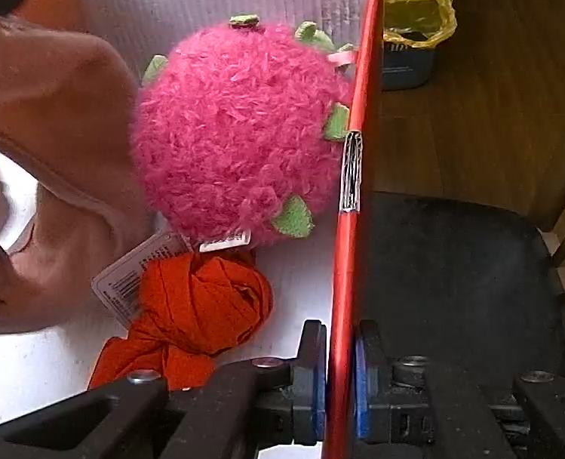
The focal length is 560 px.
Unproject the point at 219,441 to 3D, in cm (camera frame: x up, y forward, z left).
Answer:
(-2.8, 7.1, 0.9)

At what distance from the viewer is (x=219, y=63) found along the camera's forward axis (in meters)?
0.19

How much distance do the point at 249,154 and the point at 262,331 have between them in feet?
0.30

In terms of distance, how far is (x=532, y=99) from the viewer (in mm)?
1218

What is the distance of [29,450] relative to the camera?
6.6 cm

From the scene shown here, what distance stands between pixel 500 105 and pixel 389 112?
0.26 meters

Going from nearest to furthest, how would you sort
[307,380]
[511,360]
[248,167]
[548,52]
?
[307,380], [248,167], [511,360], [548,52]

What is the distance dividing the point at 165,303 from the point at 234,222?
44mm

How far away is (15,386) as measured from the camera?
0.802 ft

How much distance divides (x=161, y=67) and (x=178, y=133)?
0.106ft

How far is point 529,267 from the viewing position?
1.935 ft

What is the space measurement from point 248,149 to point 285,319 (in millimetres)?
92

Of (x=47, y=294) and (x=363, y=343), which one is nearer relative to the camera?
(x=363, y=343)

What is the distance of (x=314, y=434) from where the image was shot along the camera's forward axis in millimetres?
91

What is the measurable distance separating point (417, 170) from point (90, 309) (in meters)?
0.97

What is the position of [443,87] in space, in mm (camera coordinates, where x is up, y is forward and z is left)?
(330, 1257, -375)

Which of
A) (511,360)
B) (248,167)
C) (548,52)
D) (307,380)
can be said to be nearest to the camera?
(307,380)

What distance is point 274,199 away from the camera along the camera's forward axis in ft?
0.63

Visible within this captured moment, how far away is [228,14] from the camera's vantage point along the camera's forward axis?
237 millimetres

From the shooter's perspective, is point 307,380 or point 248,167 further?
point 248,167

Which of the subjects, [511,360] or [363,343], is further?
[511,360]

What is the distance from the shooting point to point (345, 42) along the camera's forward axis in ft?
0.76

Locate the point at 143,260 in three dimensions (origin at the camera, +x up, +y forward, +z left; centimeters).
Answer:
(-1.3, 22.1, 5.5)
